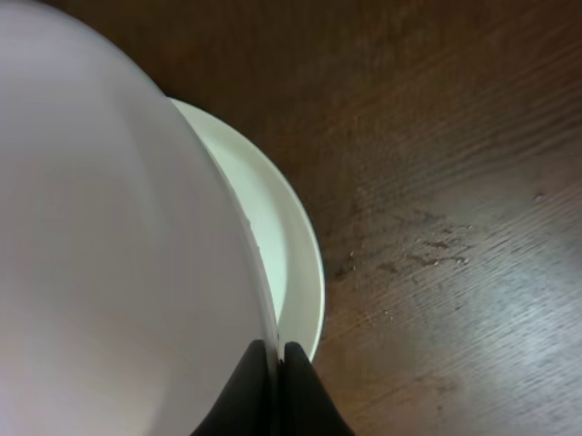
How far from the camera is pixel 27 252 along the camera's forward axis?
126 mm

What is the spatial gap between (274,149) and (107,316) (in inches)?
4.37

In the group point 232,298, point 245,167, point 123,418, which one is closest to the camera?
point 232,298

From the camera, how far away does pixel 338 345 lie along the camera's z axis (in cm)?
21.4

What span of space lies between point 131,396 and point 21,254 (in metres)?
0.060

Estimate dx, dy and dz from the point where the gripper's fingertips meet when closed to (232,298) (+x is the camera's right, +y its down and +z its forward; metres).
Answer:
(-0.012, -0.012, 0.015)

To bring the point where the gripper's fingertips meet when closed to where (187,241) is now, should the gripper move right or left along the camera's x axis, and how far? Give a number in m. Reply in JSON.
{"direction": "left", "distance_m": 0.025}

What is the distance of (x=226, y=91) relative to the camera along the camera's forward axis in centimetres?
19.2

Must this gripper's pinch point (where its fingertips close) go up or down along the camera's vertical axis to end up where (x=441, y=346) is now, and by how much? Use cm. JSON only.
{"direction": "down", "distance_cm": 3.5}

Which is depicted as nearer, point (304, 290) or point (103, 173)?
point (103, 173)

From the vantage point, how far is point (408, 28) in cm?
19.0

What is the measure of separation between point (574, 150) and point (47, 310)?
24.5 cm

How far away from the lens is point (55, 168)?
115 millimetres

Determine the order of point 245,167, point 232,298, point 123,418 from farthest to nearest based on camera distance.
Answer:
point 245,167, point 123,418, point 232,298

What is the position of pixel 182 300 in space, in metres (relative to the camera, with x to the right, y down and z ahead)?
(-0.032, 0.024, 0.114)

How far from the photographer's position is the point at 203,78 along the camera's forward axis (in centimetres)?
19.0

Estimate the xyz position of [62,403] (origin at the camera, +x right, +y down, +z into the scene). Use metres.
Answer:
(-0.083, 0.067, 0.138)

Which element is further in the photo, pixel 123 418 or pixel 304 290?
pixel 304 290

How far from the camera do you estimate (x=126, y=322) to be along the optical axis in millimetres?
121

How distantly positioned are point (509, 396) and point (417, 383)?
2.06 inches

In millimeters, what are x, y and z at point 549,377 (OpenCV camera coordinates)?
(142, 87, 220)

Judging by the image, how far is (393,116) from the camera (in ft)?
0.644

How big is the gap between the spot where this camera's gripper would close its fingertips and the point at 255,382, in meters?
0.024

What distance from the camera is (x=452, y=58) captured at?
19.3 cm

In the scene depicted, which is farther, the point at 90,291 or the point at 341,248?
the point at 341,248

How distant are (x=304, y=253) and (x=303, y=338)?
1.78 inches

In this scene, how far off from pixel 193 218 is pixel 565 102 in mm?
194
